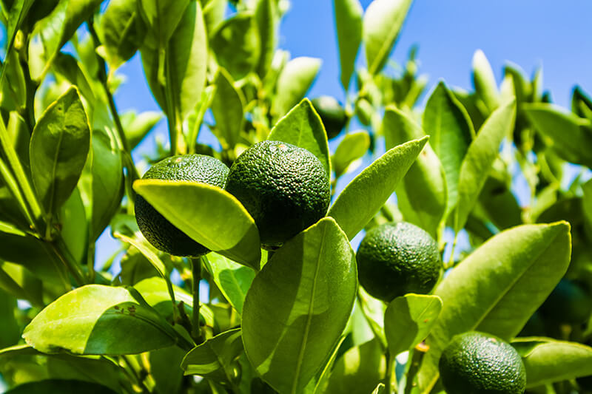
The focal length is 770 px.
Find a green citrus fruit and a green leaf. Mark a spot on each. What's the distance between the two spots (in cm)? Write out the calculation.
Green citrus fruit: pixel (280, 188), depth: about 25.5 cm
Green leaf: pixel (300, 307), depth: about 25.2 cm
Offset across the image: about 4.0 cm
Depth offset = 25.5 - 25.2 = 0.3 cm
Straight-line distance = sqrt(offset across the image^2 + depth offset^2) = sqrt(4.0^2 + 0.3^2) = 4.0 cm
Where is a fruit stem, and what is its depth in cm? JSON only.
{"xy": [196, 299], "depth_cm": 28.8}
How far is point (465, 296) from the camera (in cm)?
34.3
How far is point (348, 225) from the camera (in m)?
0.261
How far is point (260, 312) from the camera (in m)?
0.253
